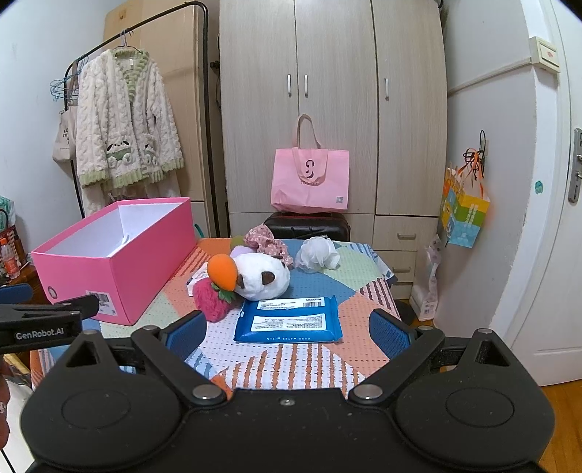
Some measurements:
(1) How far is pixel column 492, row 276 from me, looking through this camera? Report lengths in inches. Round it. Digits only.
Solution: 28
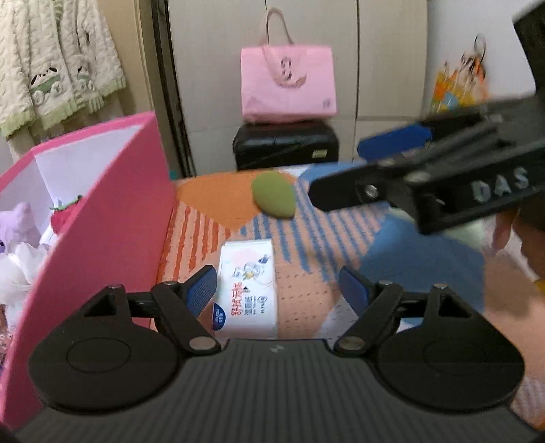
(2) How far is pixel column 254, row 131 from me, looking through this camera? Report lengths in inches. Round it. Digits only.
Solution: 32
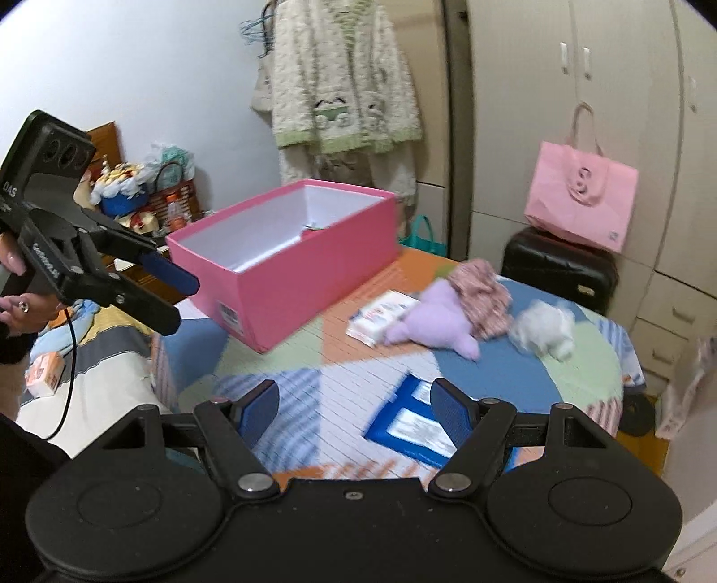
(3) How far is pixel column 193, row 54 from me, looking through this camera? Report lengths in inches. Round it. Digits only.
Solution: 40
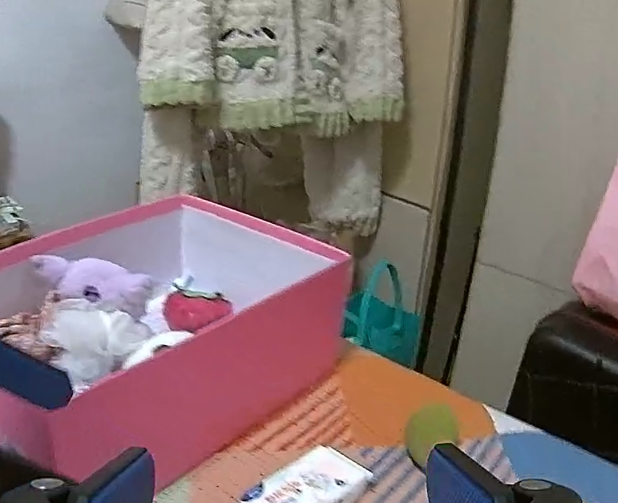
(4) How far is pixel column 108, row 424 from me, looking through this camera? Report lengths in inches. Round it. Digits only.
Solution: 12
